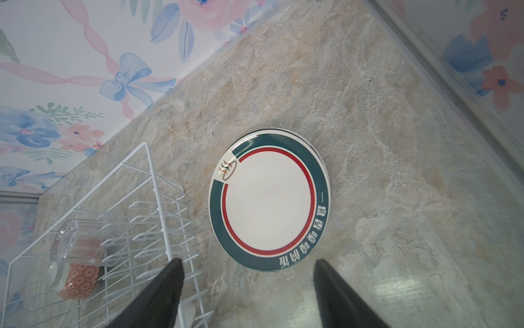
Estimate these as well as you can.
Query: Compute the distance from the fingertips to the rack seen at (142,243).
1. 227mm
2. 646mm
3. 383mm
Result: 3
